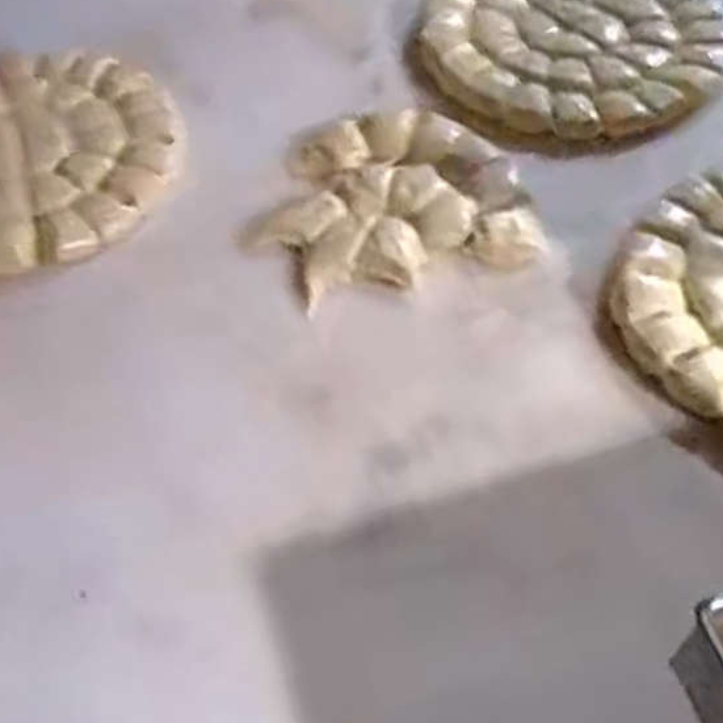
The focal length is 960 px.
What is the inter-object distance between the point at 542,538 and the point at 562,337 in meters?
0.161

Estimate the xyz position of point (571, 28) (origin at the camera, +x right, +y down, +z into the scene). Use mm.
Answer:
(210, -334, 961)

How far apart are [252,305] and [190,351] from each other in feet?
0.200

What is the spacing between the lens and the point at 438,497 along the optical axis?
65.6 centimetres

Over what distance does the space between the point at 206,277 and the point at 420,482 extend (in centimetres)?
24.9

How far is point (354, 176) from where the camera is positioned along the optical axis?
31.31 inches

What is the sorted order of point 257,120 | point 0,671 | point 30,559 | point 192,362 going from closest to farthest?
1. point 0,671
2. point 30,559
3. point 192,362
4. point 257,120

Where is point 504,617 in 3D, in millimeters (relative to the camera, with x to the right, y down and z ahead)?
(92, 165, 623)

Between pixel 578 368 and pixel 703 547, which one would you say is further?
pixel 578 368

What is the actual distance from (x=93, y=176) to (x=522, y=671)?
526mm

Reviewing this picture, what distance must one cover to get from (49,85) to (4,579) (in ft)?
1.547

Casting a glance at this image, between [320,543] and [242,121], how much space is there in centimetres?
73.0

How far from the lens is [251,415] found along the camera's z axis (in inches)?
27.84

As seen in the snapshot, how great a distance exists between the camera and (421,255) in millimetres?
754

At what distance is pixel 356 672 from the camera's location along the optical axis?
616 millimetres

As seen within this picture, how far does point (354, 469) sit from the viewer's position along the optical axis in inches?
26.50

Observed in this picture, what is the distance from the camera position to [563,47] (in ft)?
3.025

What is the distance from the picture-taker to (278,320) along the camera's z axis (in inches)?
29.37

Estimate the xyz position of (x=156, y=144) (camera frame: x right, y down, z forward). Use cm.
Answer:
(-17.9, -18.9, 82.7)

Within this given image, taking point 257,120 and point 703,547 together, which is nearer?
point 703,547

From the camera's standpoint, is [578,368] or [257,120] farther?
[257,120]

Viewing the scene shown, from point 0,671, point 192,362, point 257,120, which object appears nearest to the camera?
point 0,671

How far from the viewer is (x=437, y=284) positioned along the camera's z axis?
2.467 ft
